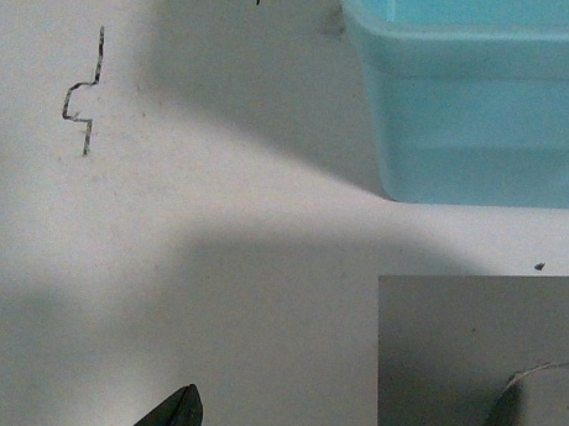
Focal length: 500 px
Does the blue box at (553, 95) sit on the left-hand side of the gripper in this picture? No.
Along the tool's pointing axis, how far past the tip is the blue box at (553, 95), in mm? Approx. 54 millimetres.
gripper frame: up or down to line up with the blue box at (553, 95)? Up.
